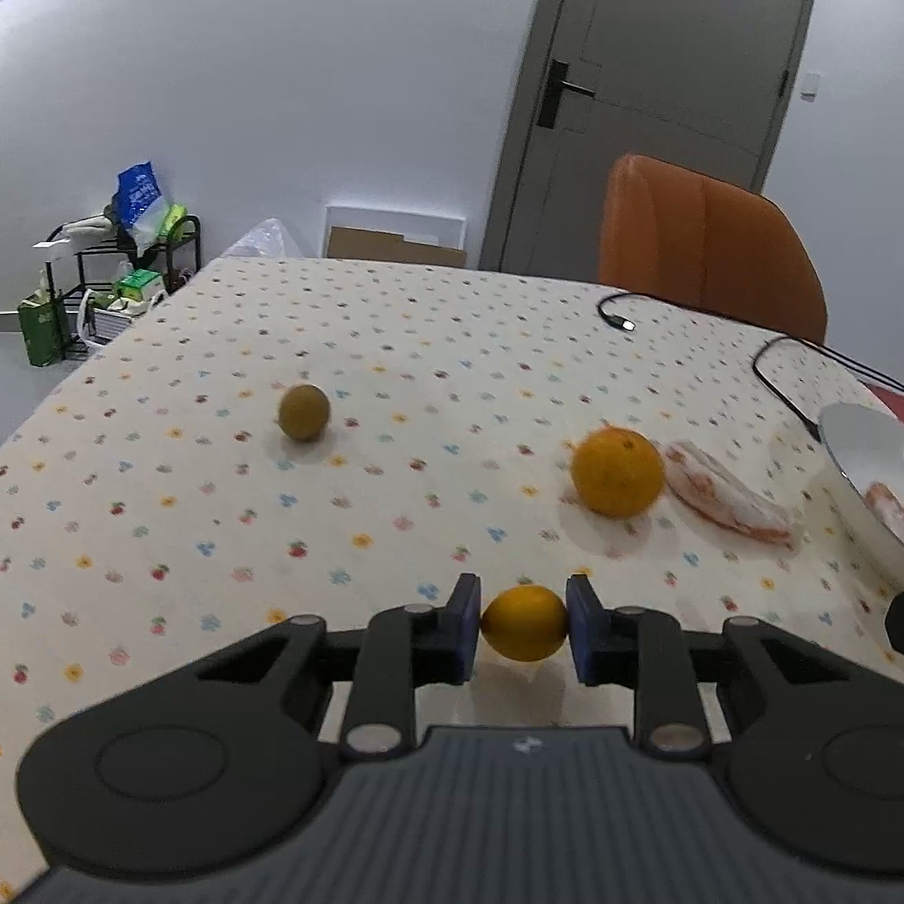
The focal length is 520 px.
### Looking from the camera, where would a wedge on the small lemon-like fruit near (526, 619) stop it from drifting sideways into the brownish round fruit near (306, 409), left or right?
left

### Which side of the brownish round fruit near (306, 409) would you tap to send it toward the middle of the picture, left or right?
left

### Pushing a blind up over this picture from the bottom, which disappears first: the small lemon-like fruit near (526, 619) or the brownish round fruit near (306, 409)?
the small lemon-like fruit

